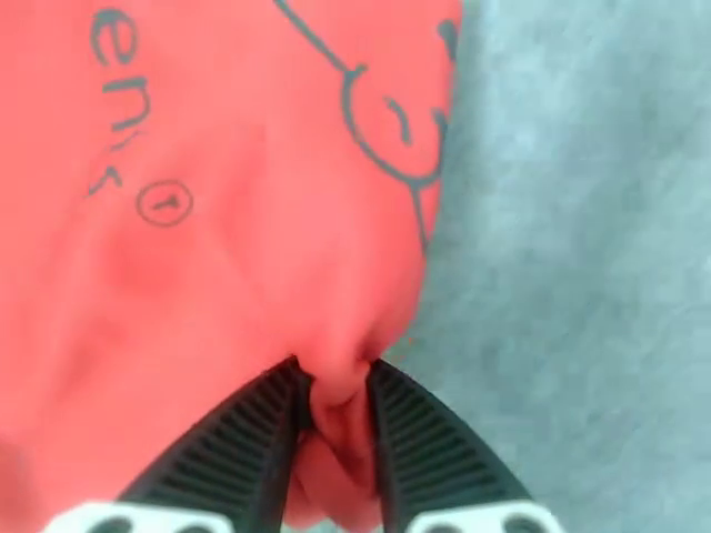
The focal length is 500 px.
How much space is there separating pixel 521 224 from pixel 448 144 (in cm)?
3.6

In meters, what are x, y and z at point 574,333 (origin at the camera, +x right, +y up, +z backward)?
(0.072, -0.023, -0.174)

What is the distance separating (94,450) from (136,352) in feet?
0.095

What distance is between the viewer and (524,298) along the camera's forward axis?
0.551ft

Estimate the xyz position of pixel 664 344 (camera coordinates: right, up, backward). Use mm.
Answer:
(108, -28, -181)

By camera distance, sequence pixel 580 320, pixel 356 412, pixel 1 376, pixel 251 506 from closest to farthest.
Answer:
pixel 251 506, pixel 356 412, pixel 1 376, pixel 580 320

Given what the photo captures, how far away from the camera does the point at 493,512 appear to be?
7.4cm

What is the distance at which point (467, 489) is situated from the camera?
83 mm

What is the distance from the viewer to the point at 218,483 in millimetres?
83

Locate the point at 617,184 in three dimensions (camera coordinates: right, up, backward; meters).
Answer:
(0.082, 0.027, -0.164)

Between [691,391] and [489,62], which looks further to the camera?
[691,391]

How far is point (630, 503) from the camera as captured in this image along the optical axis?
19.9 cm

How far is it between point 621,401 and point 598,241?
0.062m

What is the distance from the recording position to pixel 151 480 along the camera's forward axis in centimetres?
8.1

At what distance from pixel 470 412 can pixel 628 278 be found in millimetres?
71

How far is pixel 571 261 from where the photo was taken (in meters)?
0.168

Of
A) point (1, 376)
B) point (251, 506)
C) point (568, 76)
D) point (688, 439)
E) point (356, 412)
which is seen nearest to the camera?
point (251, 506)

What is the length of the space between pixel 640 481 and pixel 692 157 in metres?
0.125

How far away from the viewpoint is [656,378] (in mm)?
184

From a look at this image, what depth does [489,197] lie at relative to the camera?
158mm

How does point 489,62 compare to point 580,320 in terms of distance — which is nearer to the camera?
point 489,62

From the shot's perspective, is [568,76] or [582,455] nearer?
[568,76]

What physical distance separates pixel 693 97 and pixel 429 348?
0.118m
